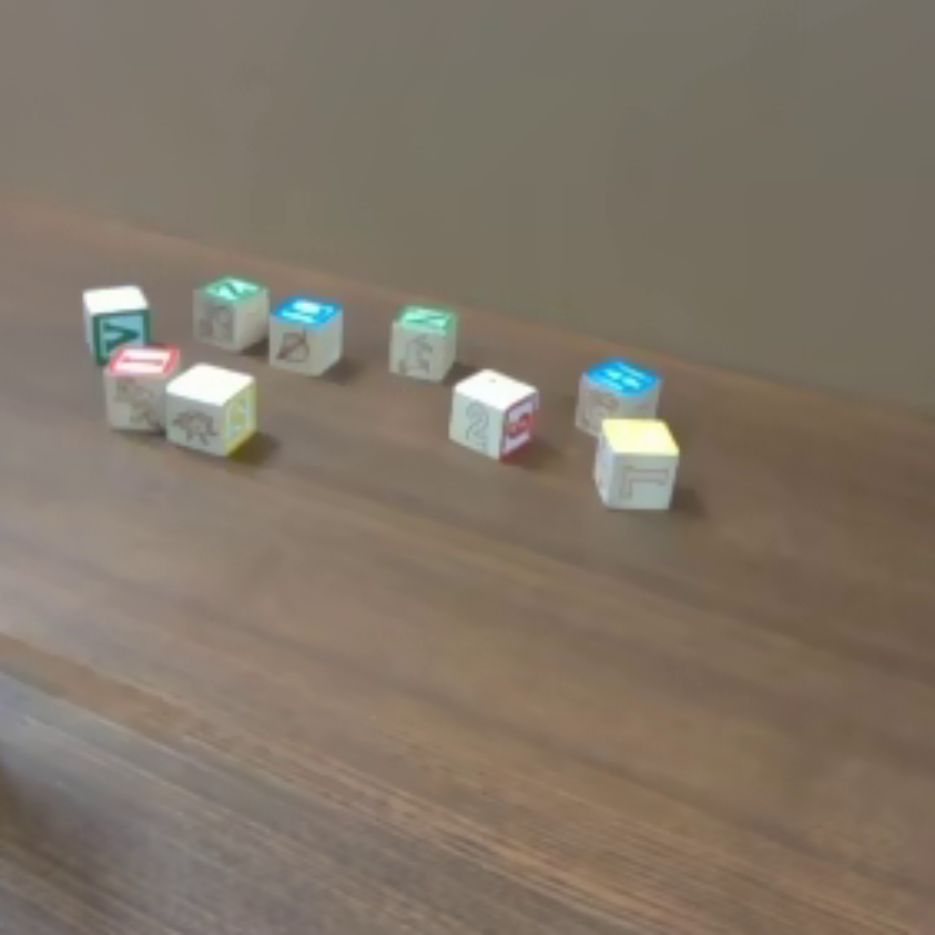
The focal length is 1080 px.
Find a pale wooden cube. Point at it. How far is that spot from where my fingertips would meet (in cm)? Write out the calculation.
Where the fingertips would meet: at (469, 750), depth ≈ 9.5 cm
Pale wooden cube: at (211, 420), depth ≈ 49.0 cm
Forward = object depth - fingertip depth = 49.0 - 9.5 = 39.5 cm
Right of the fingertips ≈ -11.8 cm
Down from the fingertips ≈ -0.4 cm
Total distance = √(forward² + right² + down²) = √(39.5² + (-11.8)² + (-0.4)²) = 41.2 cm
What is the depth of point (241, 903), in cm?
29.1
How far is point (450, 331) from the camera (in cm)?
58.8
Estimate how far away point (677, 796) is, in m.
0.337
